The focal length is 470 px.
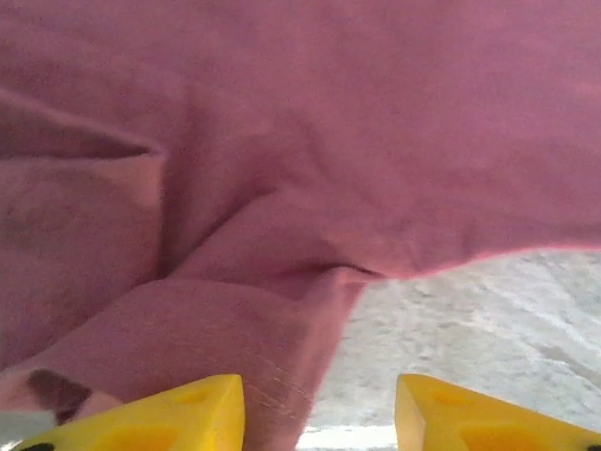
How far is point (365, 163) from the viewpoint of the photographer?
0.149 meters

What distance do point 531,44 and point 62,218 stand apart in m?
0.166

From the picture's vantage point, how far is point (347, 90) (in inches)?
5.84

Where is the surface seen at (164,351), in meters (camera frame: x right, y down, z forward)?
(-0.032, 0.029, 0.109)

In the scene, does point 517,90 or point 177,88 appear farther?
point 517,90

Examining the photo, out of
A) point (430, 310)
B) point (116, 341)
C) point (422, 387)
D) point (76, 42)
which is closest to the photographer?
point (422, 387)

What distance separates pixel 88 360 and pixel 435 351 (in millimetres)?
105

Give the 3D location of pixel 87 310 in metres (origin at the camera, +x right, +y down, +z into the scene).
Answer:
(-0.056, 0.022, 0.122)

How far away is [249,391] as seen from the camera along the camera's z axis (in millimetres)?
112

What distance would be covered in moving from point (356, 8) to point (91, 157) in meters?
0.094

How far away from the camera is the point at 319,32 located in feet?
0.481

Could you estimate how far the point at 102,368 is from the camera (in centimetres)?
10.5

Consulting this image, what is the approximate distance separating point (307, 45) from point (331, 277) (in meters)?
0.072

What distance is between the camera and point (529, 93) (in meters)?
0.166

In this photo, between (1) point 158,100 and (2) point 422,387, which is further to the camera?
(1) point 158,100

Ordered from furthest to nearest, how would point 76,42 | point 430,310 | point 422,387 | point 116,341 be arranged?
point 430,310
point 76,42
point 116,341
point 422,387

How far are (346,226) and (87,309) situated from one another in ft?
0.251

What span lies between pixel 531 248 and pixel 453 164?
4.3 cm

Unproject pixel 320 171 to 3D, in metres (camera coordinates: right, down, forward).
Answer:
(0.006, -0.017, 0.145)

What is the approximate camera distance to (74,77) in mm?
128

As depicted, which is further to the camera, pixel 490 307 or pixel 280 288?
pixel 490 307

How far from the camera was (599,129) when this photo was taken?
6.84 inches

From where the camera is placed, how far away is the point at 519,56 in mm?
165
